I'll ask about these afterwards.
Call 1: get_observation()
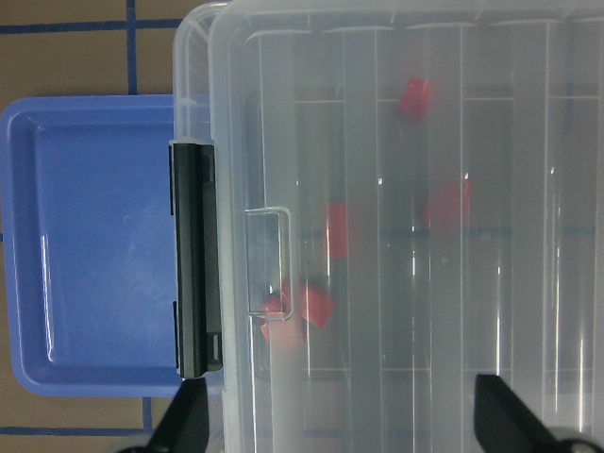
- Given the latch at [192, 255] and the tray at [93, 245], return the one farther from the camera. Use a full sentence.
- Of the latch at [192, 255] and the tray at [93, 245], the camera is farther from the tray.
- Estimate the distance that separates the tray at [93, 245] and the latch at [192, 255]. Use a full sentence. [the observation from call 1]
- From the tray at [93, 245] to the latch at [192, 255] it is 9.4 in.
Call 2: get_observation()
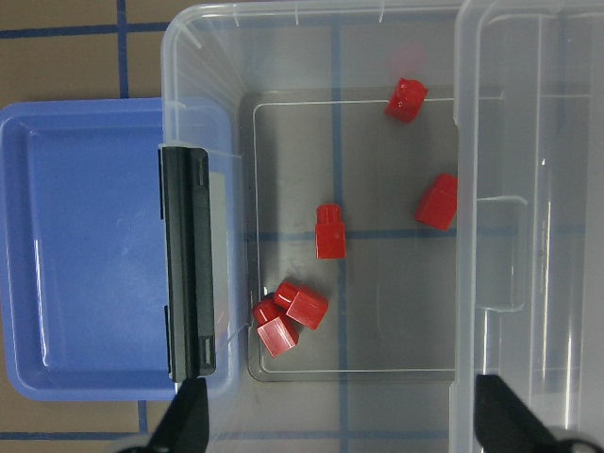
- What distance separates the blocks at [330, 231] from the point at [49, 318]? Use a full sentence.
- Measured in 3D, the distance from the blocks at [330, 231] to the point at [49, 318] is 13.6 in.
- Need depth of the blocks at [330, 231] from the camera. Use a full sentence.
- Seen from the camera, the blocks at [330, 231] lie at a depth of 18.0 in.
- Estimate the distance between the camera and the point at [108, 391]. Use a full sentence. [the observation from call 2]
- The distance between the lens and the point at [108, 391] is 19.4 in.
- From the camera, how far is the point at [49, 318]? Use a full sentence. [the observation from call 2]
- The estimated depth of the point at [49, 318] from the camera is 20.1 in.
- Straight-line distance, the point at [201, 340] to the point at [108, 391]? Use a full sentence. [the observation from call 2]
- The distance separating the point at [201, 340] and the point at [108, 391] is roughly 9.1 in.
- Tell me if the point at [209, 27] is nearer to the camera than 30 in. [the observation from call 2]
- Yes.
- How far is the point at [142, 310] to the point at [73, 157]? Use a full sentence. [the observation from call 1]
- The distance of the point at [142, 310] from the point at [73, 157] is about 7.6 in.
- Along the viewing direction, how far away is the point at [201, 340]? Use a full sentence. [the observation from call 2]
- Relative to the camera, the point at [201, 340] sits at a depth of 13.4 in.
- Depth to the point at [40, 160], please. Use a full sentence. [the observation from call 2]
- The point at [40, 160] is at a depth of 19.5 in.
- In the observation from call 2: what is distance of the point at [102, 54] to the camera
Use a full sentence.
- The point at [102, 54] appears at a camera distance of 19.1 in.
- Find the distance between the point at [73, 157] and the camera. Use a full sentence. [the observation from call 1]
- As far as I can tell, the point at [73, 157] is 19.6 in from the camera.
